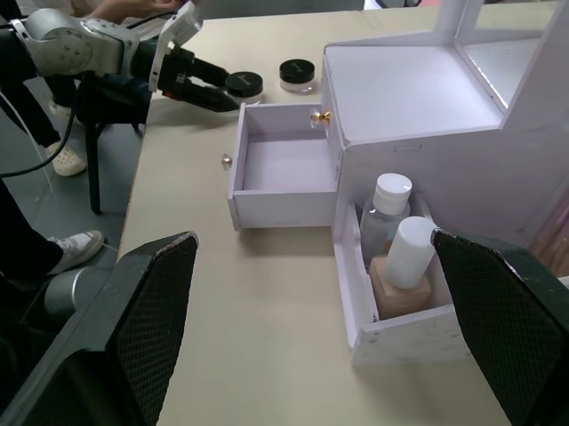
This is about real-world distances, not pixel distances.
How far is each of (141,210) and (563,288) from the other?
0.362 m

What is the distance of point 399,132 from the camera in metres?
0.253

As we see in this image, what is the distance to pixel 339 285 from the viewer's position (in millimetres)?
307

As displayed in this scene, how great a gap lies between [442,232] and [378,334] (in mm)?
139

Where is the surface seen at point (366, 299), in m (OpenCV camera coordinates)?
(0.054, 0.059, 0.229)

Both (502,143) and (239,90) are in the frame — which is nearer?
(502,143)

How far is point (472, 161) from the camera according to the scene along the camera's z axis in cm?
26.1

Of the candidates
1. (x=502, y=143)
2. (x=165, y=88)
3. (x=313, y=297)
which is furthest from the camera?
(x=165, y=88)

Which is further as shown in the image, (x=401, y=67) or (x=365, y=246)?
(x=401, y=67)

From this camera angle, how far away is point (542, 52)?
20.0 cm

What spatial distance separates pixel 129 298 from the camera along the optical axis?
0.062 meters

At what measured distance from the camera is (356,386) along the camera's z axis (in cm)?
25.3

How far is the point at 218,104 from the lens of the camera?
18.25 inches

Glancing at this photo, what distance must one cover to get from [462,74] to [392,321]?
23.5 centimetres

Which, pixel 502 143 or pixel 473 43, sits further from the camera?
pixel 473 43

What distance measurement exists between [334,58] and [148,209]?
0.242 meters

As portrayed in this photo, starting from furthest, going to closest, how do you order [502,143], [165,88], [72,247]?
[72,247]
[165,88]
[502,143]

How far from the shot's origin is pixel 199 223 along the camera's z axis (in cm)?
35.4

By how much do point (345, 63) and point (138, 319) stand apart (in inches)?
12.58

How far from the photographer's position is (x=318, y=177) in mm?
374

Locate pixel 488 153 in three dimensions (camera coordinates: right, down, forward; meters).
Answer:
(0.152, -0.042, 0.257)

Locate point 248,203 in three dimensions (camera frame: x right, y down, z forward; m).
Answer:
(-0.032, -0.006, 0.314)

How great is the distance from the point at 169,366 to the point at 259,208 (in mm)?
242
